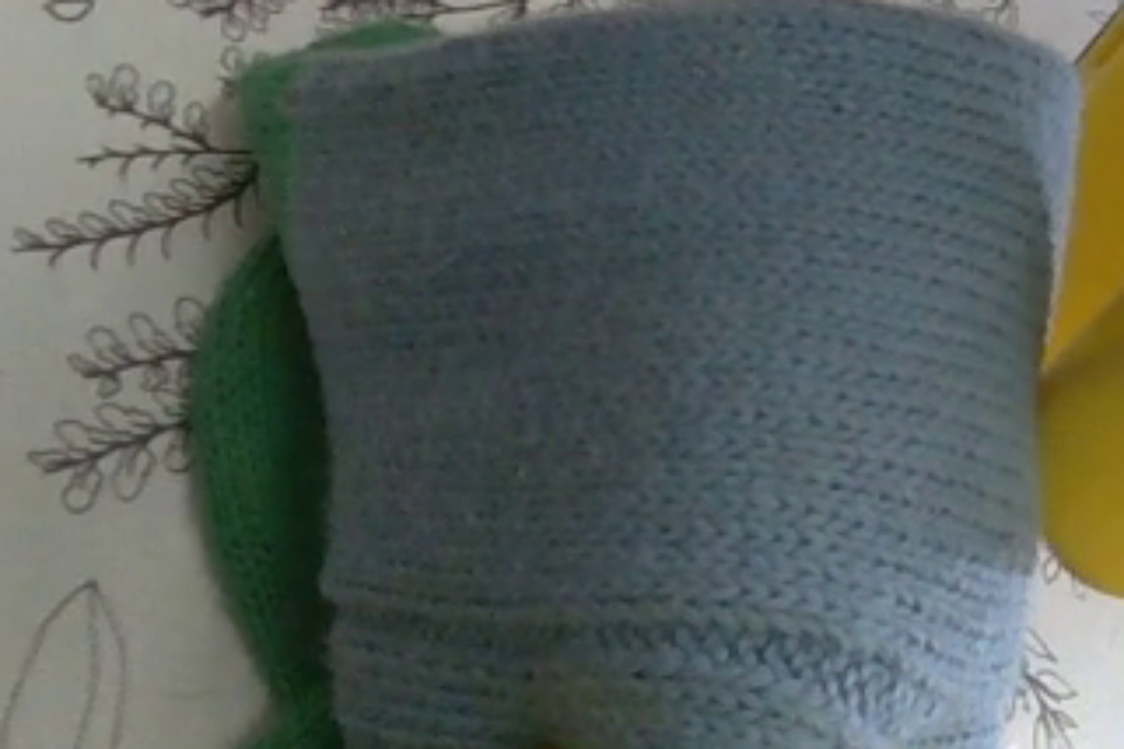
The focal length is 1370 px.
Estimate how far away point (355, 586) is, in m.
0.102
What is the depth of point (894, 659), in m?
0.088
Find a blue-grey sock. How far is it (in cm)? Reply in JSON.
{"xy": [674, 285], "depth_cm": 9.1}
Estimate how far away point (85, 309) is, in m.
0.115
